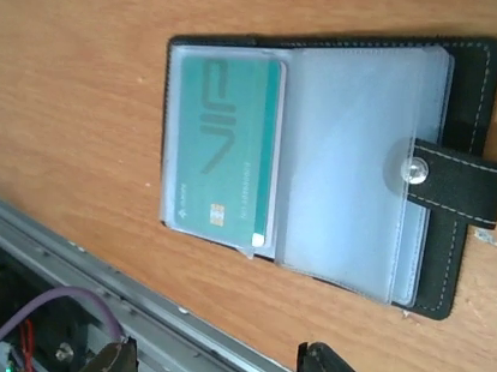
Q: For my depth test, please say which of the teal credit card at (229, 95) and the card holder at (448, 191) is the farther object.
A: the teal credit card
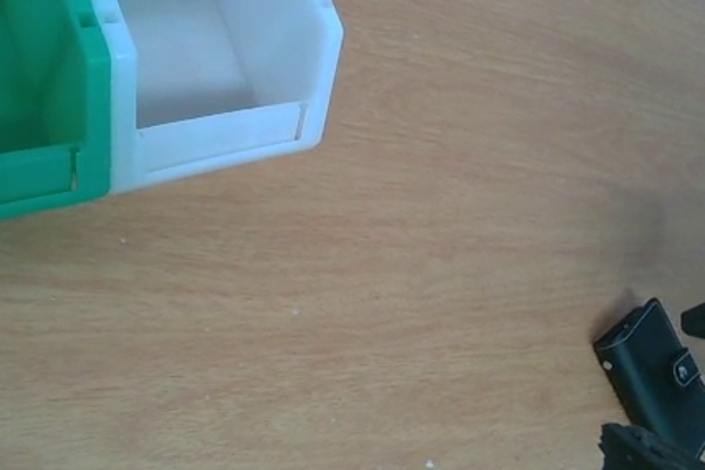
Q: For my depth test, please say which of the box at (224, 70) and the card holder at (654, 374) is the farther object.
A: the card holder
